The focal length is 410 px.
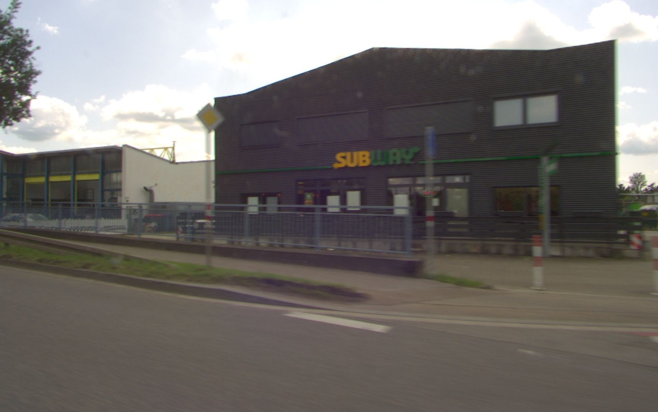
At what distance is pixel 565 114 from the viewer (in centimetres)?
1550

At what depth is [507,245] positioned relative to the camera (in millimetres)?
13563

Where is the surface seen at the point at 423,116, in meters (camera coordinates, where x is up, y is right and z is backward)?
(3.70, 4.07, -17.56)

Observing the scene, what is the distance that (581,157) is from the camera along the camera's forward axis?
15277mm

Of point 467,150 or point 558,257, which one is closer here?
point 558,257

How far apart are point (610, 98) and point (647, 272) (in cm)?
756

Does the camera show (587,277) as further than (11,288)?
Yes

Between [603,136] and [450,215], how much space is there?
6466mm

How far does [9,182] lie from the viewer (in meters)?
35.3

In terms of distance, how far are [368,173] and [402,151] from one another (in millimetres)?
1818

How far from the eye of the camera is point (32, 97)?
15.1 metres

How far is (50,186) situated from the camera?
33.3m

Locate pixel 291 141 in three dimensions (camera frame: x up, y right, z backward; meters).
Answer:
(3.06, -1.86, -20.00)

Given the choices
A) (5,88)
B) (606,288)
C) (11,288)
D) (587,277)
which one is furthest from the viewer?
(5,88)

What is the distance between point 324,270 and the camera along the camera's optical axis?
889 cm

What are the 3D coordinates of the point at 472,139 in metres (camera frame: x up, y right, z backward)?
(2.65, 5.89, -16.81)

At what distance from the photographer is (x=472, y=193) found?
1673 centimetres

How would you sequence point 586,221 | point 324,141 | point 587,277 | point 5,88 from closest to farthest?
point 587,277 → point 586,221 → point 5,88 → point 324,141

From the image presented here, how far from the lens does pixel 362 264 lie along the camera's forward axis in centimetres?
872

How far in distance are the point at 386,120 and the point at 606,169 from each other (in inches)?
335

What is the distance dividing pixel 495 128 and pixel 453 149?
1.80 metres

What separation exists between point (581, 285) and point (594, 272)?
2215mm

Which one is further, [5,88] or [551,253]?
[5,88]
